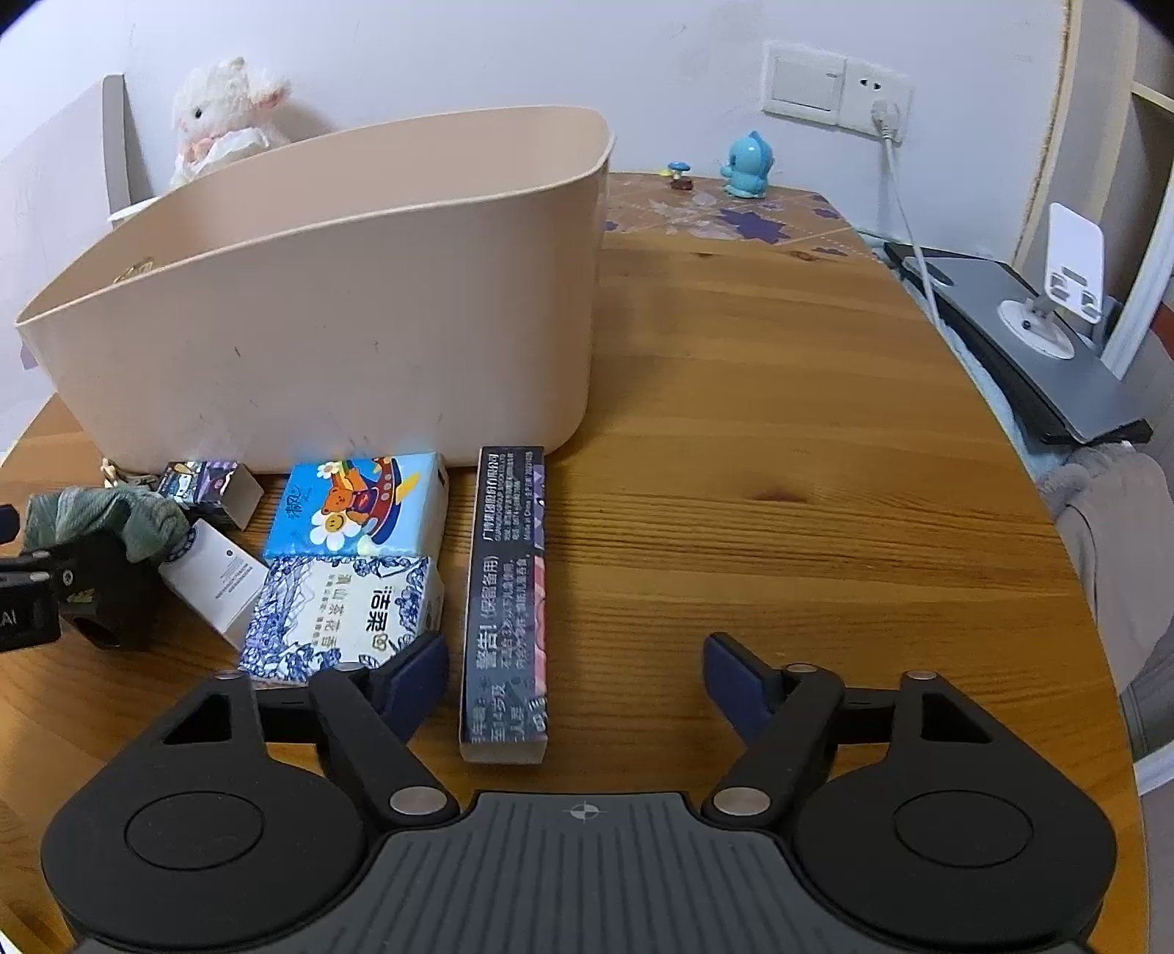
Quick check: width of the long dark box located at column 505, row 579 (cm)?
2.4
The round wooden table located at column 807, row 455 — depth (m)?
0.233
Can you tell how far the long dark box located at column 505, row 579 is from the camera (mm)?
167
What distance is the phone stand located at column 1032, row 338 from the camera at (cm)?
38.3
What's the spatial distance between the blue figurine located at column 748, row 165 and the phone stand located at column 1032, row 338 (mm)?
333
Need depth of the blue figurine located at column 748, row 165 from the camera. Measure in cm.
43.9
